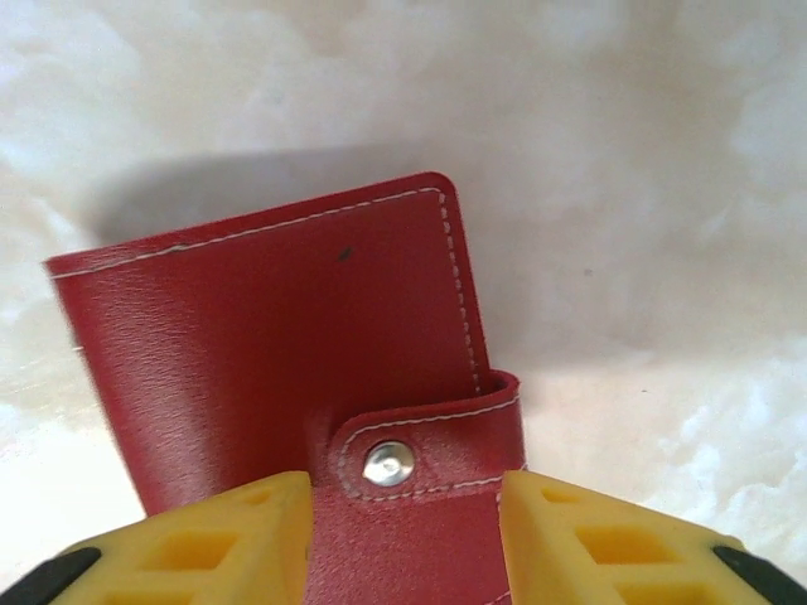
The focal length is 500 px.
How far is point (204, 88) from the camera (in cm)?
9.5
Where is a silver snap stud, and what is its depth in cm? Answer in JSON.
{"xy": [391, 460], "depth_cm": 9.7}
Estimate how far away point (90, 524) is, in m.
0.114
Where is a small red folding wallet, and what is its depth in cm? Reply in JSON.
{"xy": [298, 337], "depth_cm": 9.2}
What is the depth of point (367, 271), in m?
0.092
